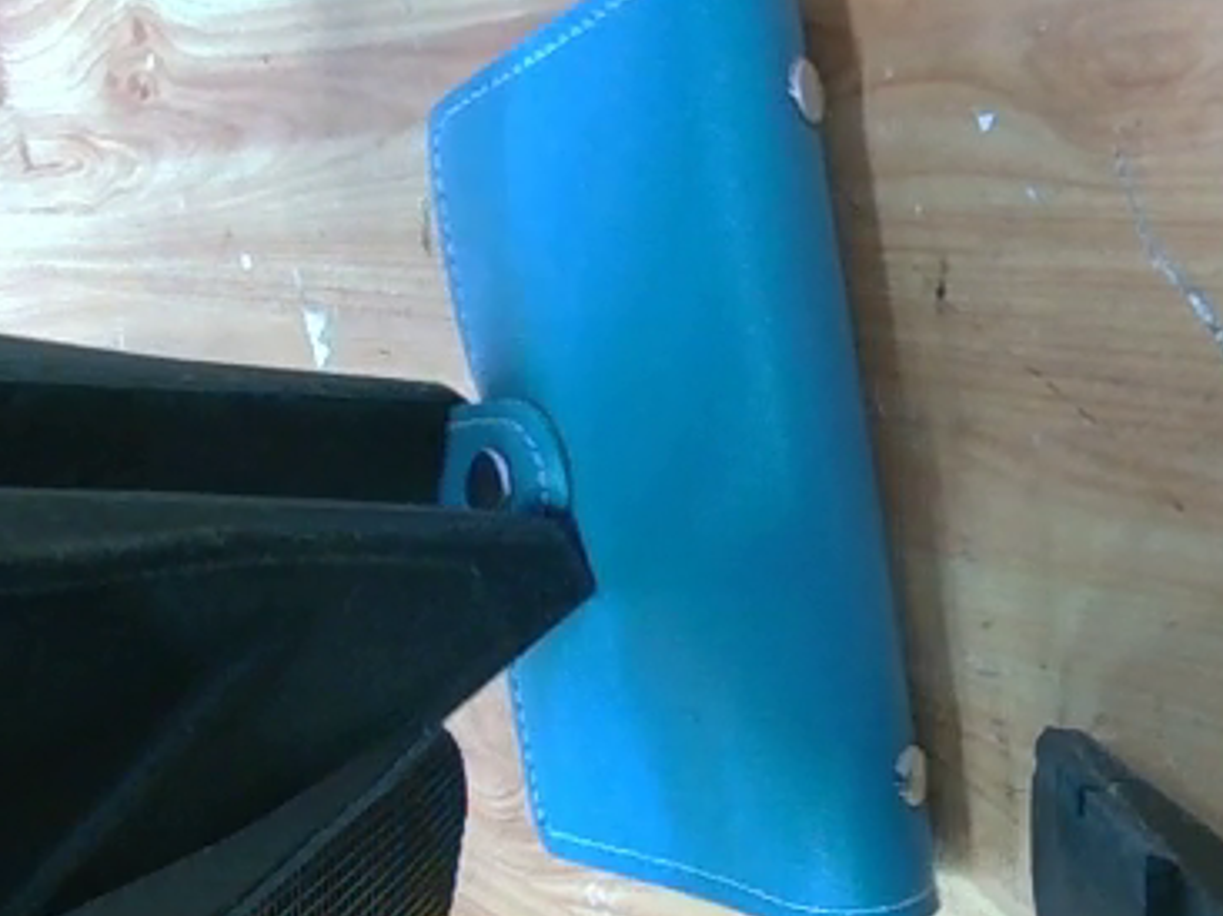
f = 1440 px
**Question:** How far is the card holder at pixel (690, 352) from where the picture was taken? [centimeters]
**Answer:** 15.5

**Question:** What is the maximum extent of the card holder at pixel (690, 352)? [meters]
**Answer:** 0.103

